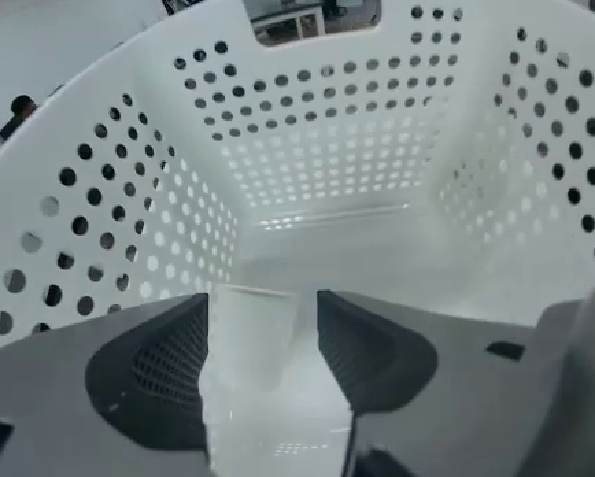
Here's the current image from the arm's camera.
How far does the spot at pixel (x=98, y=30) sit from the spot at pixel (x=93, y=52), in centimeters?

About 45.1 cm apart.

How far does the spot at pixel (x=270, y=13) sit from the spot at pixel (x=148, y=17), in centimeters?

About 366.2 cm apart.

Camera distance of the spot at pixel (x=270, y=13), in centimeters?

Close to 92.4 cm.

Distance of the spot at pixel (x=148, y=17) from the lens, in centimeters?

181.5 cm or so.

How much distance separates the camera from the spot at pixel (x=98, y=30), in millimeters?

Estimated at 1046 mm.

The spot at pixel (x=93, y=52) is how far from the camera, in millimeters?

Around 1124 mm.

